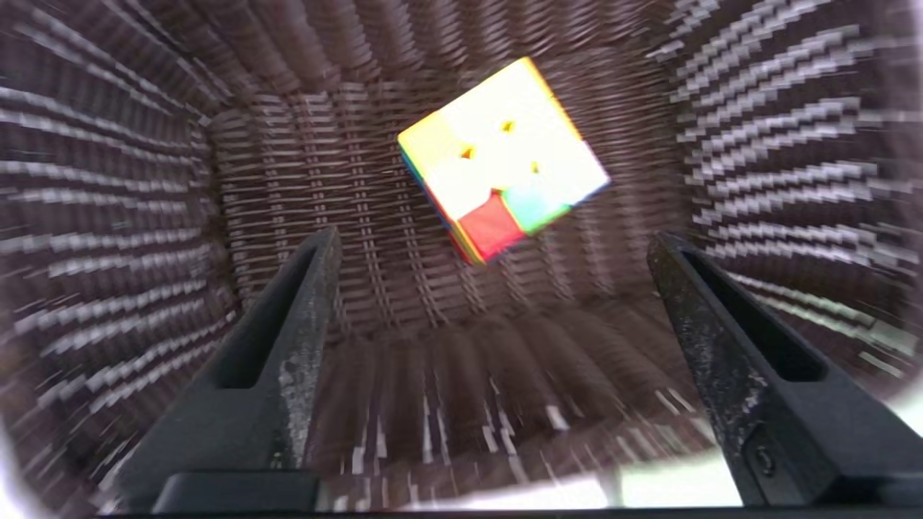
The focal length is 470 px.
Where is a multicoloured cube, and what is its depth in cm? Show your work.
Pixel: (502, 160)
Endpoints: (433, 203), (570, 118)
Size in the image = sqrt((570 - 433)**2 + (203 - 118)**2) = 161 px
True size ~ 6.3 cm
Distance from the camera = focal length * true size / size in the image = 470 * 6.3 / 161 = 18.4 cm
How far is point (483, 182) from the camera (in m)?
0.179
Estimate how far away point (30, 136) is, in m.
0.155
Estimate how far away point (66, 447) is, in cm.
14.9
